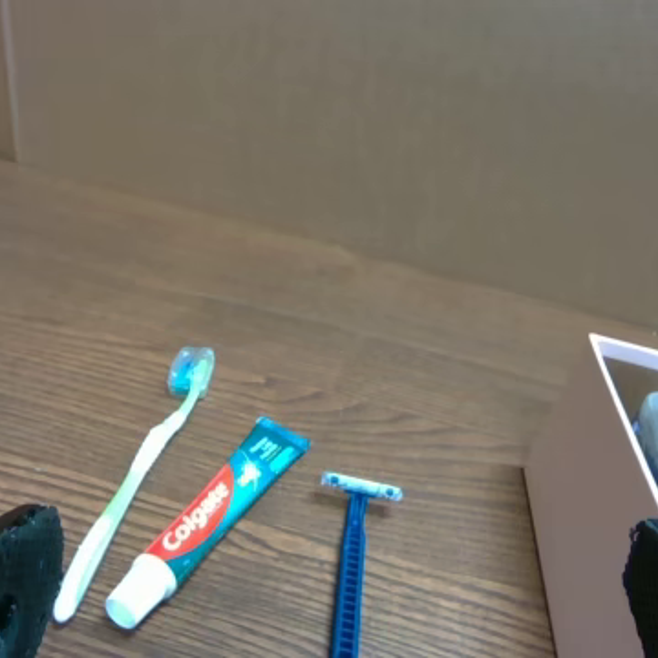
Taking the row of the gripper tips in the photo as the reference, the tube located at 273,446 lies above it.
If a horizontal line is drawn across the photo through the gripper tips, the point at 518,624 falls below it.
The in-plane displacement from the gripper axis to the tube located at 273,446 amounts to 0.038 m left and 0.136 m down.
